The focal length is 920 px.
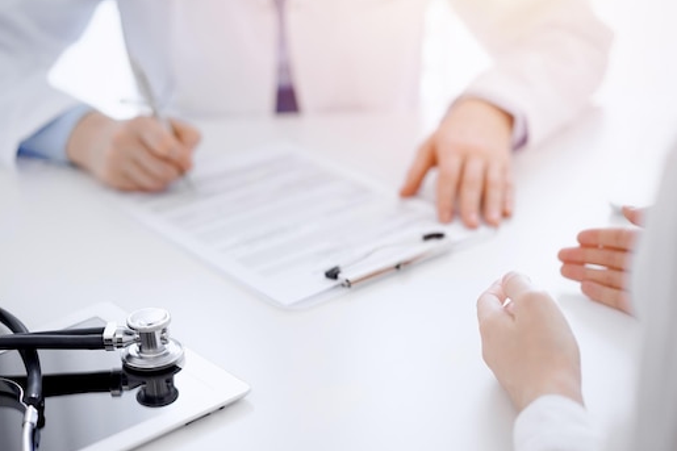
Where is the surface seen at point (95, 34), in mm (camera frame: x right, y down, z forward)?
(-470, -368, 1782)

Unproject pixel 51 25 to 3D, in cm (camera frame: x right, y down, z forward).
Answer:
(-39, -28, 127)

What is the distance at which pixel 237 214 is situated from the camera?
100 cm

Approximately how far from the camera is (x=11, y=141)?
111cm

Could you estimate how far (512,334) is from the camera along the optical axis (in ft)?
2.34

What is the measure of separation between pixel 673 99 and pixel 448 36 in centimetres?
63

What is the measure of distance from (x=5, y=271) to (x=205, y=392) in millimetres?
299

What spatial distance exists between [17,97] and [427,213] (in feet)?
1.79

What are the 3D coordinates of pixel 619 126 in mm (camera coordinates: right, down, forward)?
(374, -131, 1240)

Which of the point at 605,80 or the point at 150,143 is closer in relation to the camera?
the point at 150,143

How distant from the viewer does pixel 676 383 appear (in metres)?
0.48

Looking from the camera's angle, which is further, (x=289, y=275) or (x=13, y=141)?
(x=13, y=141)

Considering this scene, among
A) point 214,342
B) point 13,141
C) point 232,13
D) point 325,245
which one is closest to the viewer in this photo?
point 214,342

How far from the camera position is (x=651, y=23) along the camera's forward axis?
152cm

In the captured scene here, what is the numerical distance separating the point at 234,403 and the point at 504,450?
0.20 metres

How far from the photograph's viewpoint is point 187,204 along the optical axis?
40.5 inches

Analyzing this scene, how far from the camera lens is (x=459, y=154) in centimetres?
106

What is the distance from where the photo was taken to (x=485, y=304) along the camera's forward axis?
0.77 metres

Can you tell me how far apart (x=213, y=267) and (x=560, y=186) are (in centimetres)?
43

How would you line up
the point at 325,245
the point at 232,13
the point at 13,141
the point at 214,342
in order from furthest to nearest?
the point at 232,13
the point at 13,141
the point at 325,245
the point at 214,342

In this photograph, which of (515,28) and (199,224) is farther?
(515,28)

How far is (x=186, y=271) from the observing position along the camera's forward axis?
0.88 metres

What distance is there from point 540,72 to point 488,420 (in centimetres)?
67
